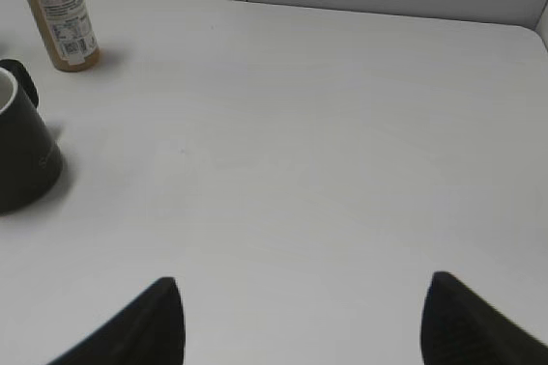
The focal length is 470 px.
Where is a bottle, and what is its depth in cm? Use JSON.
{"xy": [63, 19], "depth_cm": 47.3}
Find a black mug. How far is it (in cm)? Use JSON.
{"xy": [31, 159], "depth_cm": 37.7}
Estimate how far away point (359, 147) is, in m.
0.467
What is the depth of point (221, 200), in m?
0.415
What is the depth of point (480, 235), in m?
0.408
